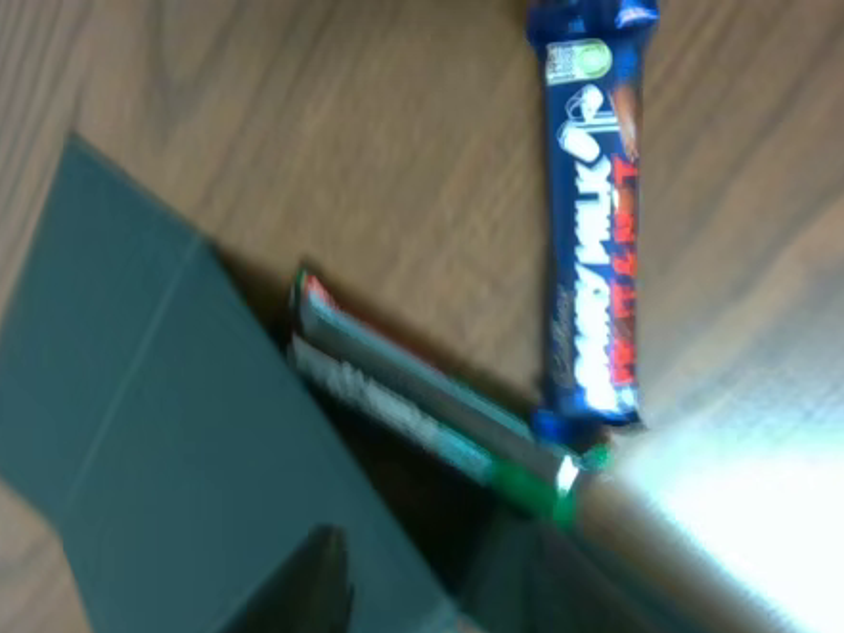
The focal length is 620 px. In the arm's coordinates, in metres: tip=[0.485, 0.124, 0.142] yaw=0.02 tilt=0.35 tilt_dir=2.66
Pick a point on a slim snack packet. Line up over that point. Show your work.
Slim snack packet: pixel (590, 35)
Where the gripper would land: (546, 346)
Offset right in the image ≈ 0.009 m
Offset up in the image ≈ 0.100 m
Image right, in the arm's axes = (cos(yaw), sin(yaw)) = (cos(0.02), sin(0.02)) = (1.000, 0.020)
Image up, in the arm's axes = (-sin(yaw), cos(yaw)) = (-0.020, 1.000)
Move = offset right · image right + offset up · image up = 0.009 · (1.000, 0.020) + 0.100 · (-0.020, 1.000) = (0.007, 0.100) m
Target = tip + move = (0.485, 0.124) + (0.007, 0.100) = (0.492, 0.224) m
Distance to move = √(0.007² + 0.100²) = 0.100 m
Lined up to begin with (within 0.02 m)? 0.100 ≥ 0.02, so no
